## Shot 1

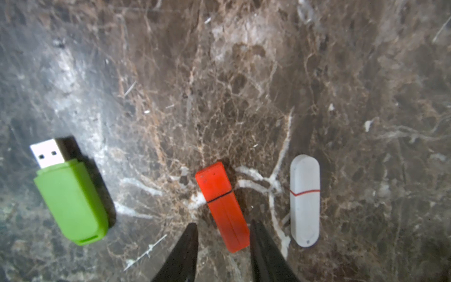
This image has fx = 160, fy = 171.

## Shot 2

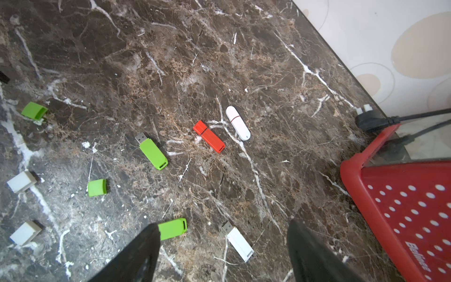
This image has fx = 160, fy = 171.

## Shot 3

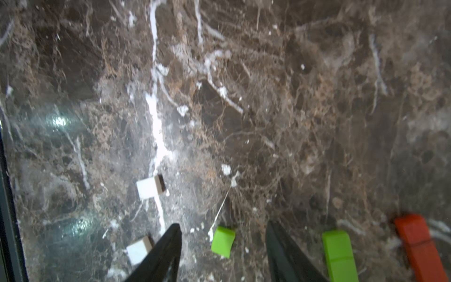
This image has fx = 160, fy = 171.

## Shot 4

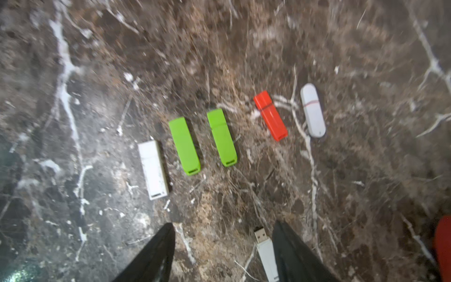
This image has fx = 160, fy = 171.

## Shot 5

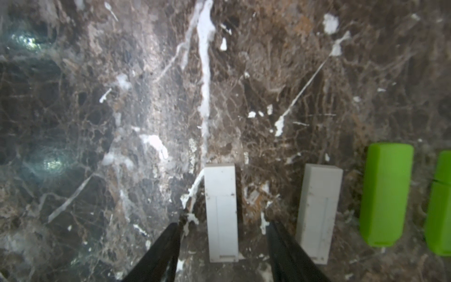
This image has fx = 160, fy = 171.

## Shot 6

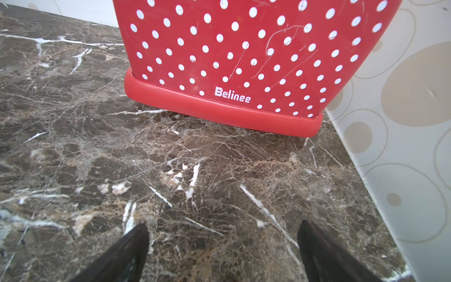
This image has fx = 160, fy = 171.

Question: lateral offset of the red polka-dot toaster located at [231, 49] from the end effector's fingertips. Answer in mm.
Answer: right: 5

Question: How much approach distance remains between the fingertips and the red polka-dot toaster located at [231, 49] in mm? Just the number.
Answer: 107

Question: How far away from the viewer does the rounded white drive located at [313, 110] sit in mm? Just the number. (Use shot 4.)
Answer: 188

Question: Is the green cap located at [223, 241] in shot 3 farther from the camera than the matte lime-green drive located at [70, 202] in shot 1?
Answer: Yes

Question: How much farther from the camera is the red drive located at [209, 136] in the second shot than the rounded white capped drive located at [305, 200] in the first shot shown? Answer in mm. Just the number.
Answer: 142

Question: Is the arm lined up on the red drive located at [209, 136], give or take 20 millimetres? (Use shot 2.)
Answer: No

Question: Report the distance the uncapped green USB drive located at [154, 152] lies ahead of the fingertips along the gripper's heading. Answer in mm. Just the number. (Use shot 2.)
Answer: 126

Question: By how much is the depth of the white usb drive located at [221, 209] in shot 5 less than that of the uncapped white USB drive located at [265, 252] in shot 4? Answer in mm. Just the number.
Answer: 78

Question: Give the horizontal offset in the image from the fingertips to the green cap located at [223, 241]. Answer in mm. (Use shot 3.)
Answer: left: 2

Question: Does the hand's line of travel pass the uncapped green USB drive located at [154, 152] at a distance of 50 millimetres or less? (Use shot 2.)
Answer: No

